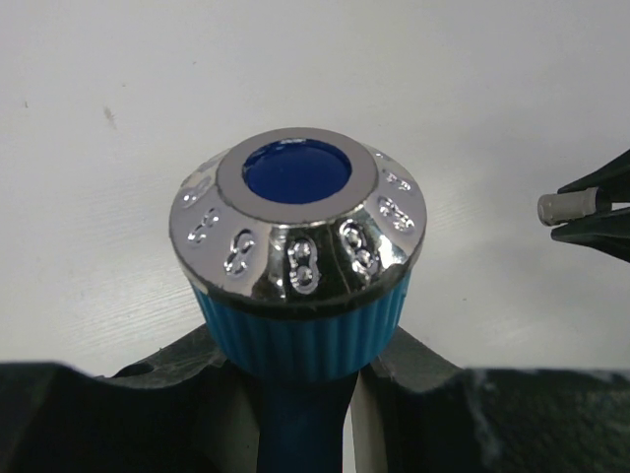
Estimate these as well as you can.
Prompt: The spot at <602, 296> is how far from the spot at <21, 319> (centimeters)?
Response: 60.0

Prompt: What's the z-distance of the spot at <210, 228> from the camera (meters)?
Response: 0.070

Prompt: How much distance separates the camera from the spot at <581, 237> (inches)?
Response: 12.3

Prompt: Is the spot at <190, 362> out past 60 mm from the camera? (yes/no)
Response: yes

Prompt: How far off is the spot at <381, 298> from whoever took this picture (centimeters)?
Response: 6.8

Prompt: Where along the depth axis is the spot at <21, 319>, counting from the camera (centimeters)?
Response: 37.2

